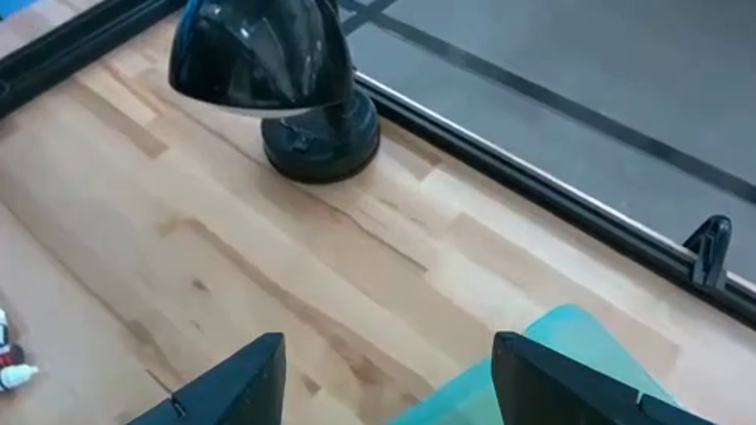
Operator: Does the TCP fall short of the white-capped vial @ (x=11, y=376) after 40 cm along its heading?
Robot: nope
Operator: Is the white-capped vial @ (x=11, y=376) on the left or right of the gripper as seen in the photo?
Robot: The white-capped vial @ (x=11, y=376)? left.
Operator: On the wrist camera, does the arm need to shift up or down to be pointed dead at the white-capped vial @ (x=11, y=376)?
Robot: The gripper should go down.
